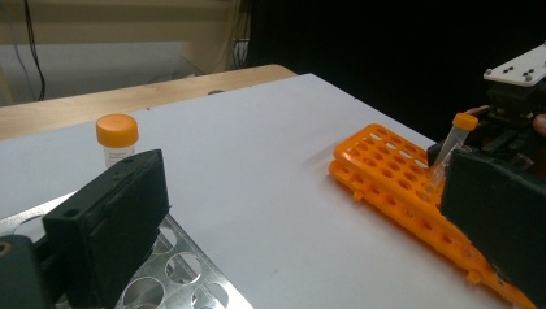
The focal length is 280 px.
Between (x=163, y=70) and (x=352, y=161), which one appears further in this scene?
(x=163, y=70)

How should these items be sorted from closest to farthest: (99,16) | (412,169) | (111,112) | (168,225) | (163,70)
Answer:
(168,225) → (412,169) → (111,112) → (99,16) → (163,70)

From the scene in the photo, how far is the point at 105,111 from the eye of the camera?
0.405 metres

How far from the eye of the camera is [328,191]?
348 millimetres

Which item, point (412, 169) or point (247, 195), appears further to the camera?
point (412, 169)

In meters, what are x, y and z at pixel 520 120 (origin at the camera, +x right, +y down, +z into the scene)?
(0.277, -0.039, 0.311)

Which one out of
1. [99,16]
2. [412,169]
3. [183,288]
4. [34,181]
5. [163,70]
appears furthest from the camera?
[163,70]

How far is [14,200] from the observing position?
24.3 centimetres

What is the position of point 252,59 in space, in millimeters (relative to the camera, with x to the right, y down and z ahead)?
(-107, -512, 1511)

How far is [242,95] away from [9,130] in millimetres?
315

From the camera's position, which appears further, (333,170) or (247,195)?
(333,170)

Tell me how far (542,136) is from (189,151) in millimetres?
397

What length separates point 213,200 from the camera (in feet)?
0.970

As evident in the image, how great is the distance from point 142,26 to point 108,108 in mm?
1272

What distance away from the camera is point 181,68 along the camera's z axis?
81.61 inches

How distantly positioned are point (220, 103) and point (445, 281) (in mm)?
378

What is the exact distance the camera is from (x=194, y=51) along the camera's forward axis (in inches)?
82.88

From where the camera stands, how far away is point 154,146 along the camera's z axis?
0.340m

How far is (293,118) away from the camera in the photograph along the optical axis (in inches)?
18.61

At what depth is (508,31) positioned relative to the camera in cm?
83.3

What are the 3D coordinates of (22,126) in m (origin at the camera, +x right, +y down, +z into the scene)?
(-0.305, -0.034, 0.342)

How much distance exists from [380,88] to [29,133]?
114.0cm

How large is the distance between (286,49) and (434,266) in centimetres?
137.4
